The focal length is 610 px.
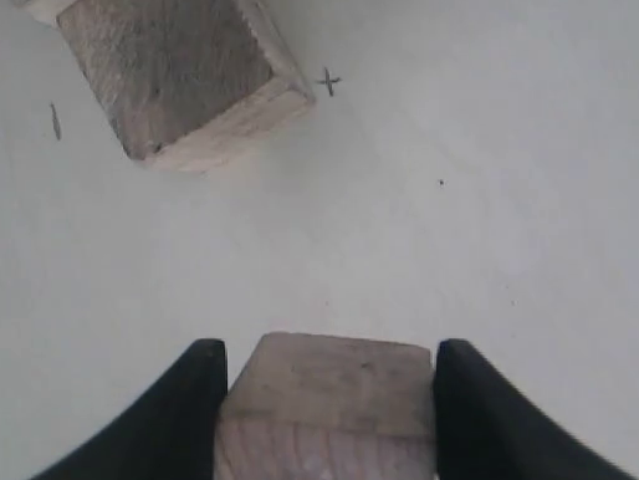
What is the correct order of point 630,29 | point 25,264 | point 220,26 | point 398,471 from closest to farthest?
point 398,471, point 220,26, point 630,29, point 25,264

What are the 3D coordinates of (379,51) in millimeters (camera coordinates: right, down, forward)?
(20, -63, 202)

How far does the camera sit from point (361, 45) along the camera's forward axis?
0.20 m

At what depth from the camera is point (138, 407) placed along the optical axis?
9.1cm

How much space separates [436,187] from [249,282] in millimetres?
73

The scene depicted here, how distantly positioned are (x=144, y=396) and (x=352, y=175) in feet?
0.41

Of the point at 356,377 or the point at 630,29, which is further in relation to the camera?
the point at 630,29

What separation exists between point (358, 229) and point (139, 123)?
0.08 metres

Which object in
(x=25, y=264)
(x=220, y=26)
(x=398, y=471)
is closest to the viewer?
(x=398, y=471)

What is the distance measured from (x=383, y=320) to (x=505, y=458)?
12.6 cm

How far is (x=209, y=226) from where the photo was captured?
0.22 meters

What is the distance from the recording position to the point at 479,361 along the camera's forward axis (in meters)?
0.11

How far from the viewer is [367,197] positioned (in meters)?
0.21

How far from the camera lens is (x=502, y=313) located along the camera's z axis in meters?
0.20

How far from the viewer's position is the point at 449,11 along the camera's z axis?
0.20 meters

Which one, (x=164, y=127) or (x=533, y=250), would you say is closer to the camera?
(x=164, y=127)

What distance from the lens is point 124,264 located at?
22.7cm

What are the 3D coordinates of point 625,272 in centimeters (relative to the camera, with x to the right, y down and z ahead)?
(9.5, 1.0, 19.1)

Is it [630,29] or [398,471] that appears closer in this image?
[398,471]

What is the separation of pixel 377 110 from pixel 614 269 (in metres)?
0.09

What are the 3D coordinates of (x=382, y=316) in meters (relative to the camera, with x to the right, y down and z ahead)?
(0.021, 0.026, 0.208)

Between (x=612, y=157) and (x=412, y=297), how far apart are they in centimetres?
7.7

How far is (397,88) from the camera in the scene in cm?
20.2
